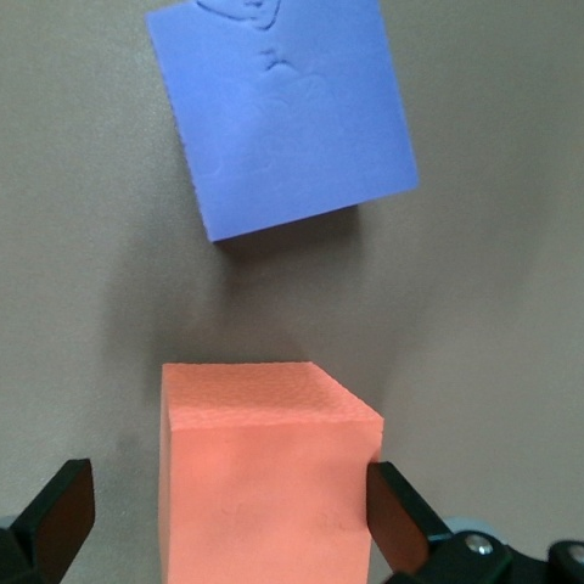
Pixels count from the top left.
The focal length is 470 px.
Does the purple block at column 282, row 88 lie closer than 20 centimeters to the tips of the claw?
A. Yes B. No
A. Yes
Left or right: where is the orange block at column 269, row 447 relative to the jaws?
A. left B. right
B. right
